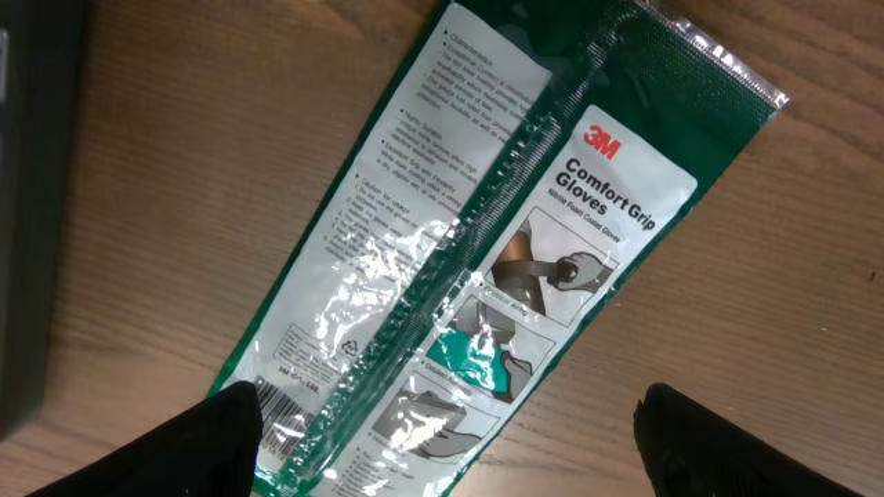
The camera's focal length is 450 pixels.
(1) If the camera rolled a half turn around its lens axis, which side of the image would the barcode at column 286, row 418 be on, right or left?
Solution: right
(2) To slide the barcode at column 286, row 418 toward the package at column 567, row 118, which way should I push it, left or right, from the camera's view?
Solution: right
